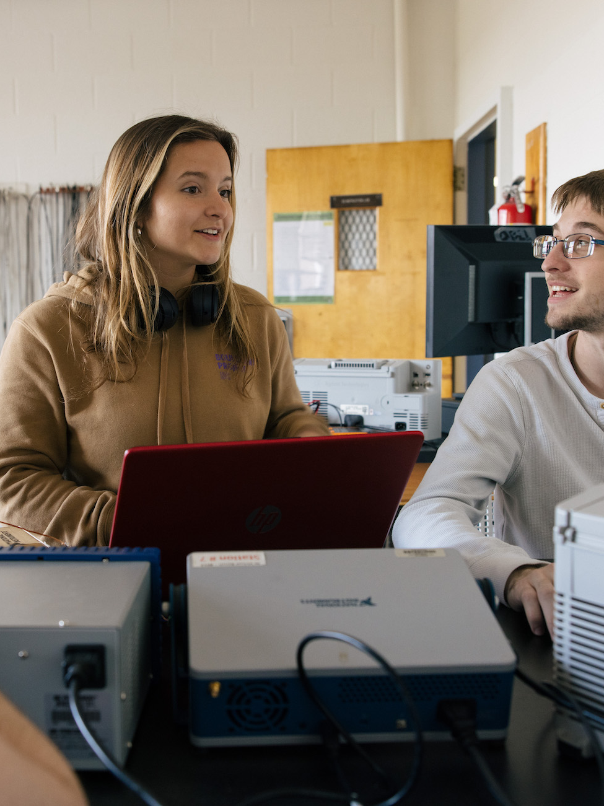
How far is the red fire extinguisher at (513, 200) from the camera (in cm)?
285.9
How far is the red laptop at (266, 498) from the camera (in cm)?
92.4
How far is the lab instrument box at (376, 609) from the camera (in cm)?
67.0
